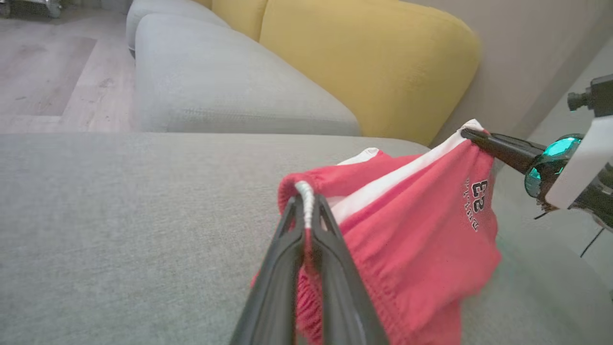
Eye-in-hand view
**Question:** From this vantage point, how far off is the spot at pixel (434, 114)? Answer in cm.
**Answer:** ~75.9 cm

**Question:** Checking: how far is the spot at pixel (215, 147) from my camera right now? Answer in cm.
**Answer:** ~28.6 cm

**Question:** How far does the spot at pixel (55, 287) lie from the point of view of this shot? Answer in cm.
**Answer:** ~12.1 cm

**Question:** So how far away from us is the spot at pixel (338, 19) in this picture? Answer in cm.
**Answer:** ~84.3 cm

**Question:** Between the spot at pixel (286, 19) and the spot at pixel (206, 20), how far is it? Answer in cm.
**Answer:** ~55.5 cm

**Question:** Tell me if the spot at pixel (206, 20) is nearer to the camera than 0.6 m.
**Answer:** no

